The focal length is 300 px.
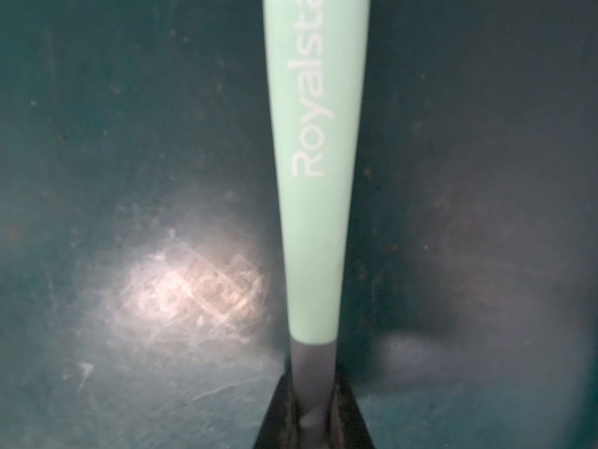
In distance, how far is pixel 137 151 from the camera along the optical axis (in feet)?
0.253

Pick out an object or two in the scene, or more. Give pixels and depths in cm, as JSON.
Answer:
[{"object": "mint-green handle", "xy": [312, 143], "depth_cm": 6.1}]

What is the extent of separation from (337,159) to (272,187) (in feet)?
0.068

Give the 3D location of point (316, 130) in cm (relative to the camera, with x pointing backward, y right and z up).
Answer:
(-6.0, 0.4, 1.7)

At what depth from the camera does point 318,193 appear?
0.065m

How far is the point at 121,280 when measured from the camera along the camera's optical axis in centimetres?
9.1

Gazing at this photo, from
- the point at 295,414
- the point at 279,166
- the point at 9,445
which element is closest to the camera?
the point at 279,166

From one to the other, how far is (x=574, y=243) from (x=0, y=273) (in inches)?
6.36

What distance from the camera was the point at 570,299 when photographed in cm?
7.9

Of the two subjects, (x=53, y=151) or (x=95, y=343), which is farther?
(x=95, y=343)

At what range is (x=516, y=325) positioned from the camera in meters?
0.083

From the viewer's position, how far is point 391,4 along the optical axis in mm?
61

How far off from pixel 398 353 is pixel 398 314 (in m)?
0.013

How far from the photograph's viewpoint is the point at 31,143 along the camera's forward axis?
79 millimetres

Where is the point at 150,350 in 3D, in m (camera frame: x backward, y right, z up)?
(-0.100, -0.048, -0.038)

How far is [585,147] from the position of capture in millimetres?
66

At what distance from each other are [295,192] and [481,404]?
88 mm

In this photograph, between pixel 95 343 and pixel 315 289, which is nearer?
pixel 315 289
